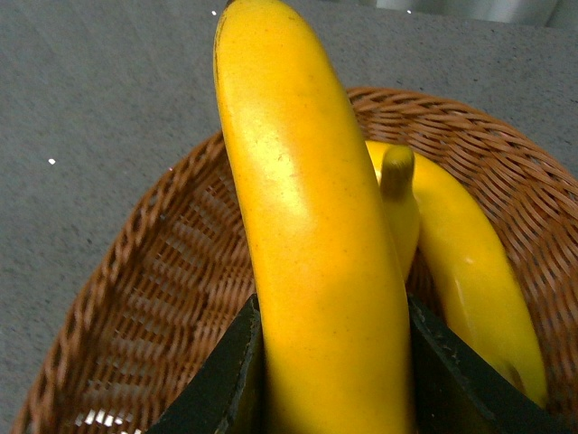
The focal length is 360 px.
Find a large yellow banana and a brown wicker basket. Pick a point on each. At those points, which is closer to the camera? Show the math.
Large yellow banana: pixel (330, 280), depth ≈ 7.4 cm
Brown wicker basket: pixel (149, 316), depth ≈ 20.5 cm
Depths: 7.4 < 20.5
Closer: large yellow banana
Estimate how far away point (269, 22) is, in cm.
9.1
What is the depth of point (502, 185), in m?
0.209
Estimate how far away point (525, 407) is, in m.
0.060
